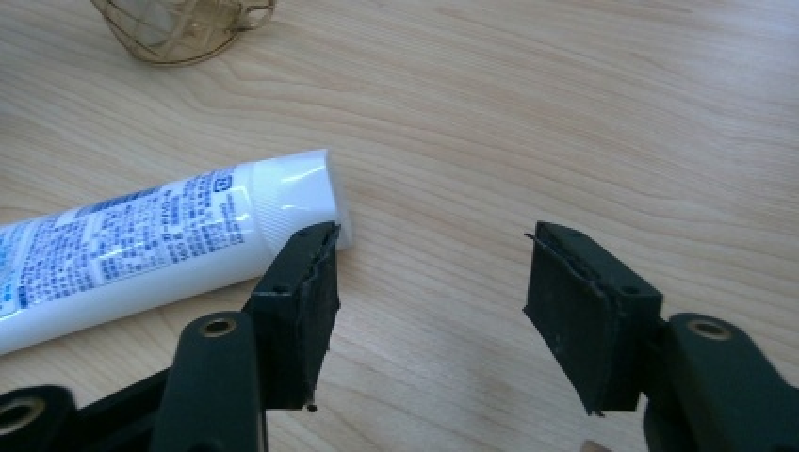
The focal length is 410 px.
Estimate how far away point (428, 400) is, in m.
0.13
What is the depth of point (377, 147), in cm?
19.1
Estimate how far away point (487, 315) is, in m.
0.14
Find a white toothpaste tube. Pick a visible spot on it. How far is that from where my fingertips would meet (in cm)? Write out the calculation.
Where the fingertips would meet: at (431, 249), depth: about 11.2 cm
White toothpaste tube: at (106, 258), depth: about 12.8 cm
Ahead = object depth - fingertip depth = 12.8 - 11.2 = 1.6 cm
Right of the fingertips: about -10.1 cm
Down from the fingertips: about 0.4 cm
Distance = sqrt(ahead^2 + right^2 + down^2) = sqrt(1.6^2 + (-10.1)^2 + 0.4^2) = 10.2 cm
